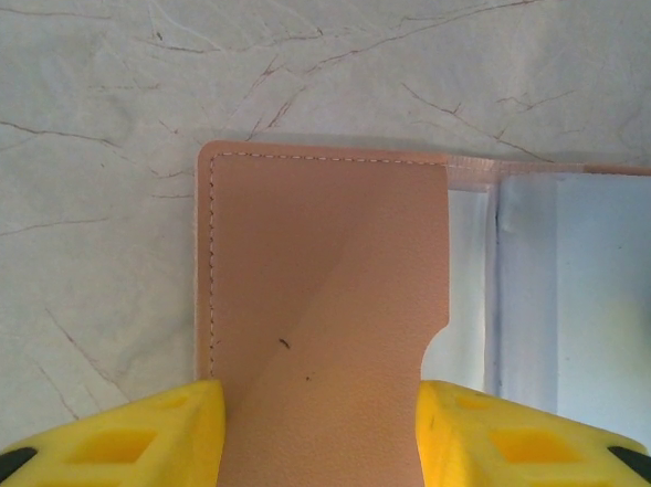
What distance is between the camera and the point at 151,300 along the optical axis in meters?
0.095

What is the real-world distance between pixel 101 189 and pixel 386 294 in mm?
69

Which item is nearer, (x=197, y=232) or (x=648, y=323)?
(x=197, y=232)

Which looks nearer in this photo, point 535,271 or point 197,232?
point 197,232

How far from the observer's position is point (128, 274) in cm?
9.4

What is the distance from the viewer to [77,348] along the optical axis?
0.299 ft

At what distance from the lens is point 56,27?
0.292 ft

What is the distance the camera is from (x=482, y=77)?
117mm

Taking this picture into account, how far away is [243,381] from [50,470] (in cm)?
4.5

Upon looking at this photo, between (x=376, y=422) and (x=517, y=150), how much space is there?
0.082m

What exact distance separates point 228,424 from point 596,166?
12.4 cm

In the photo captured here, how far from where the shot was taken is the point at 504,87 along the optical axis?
119 mm

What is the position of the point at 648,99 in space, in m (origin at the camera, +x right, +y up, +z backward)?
(0.099, 0.044, -0.133)

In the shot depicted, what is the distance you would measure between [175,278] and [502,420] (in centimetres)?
7.1

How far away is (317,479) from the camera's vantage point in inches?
4.04

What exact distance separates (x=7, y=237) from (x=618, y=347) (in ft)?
0.537

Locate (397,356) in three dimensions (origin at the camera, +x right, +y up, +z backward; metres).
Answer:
(0.018, -0.028, -0.108)

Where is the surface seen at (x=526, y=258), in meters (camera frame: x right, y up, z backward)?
(0.056, -0.004, -0.122)

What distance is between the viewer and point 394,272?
10.7cm

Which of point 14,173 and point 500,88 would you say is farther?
point 500,88

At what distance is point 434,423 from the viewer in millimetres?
82
